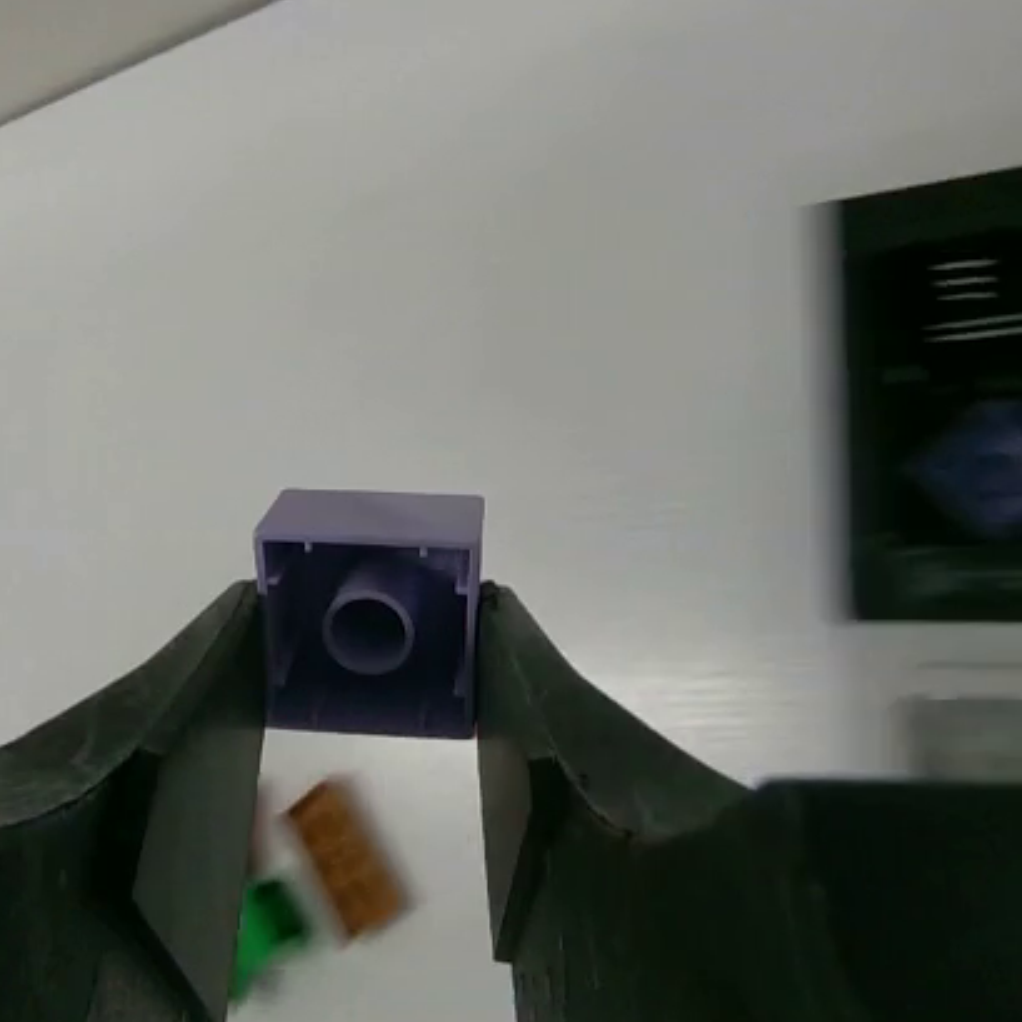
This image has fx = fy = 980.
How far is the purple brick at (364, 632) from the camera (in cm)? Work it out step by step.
Physical span ≈ 3.5 cm
Endpoints: (361, 731), (370, 494)
Span in the image = √((370 - 361)² + (731 - 494)²) = 237 px
Distance = focal length · physical span / span in the image = 980 · 3.5 / 237 = 14.5 cm
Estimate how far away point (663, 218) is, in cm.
40.9
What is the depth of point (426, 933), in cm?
40.8
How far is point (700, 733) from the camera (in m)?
0.367
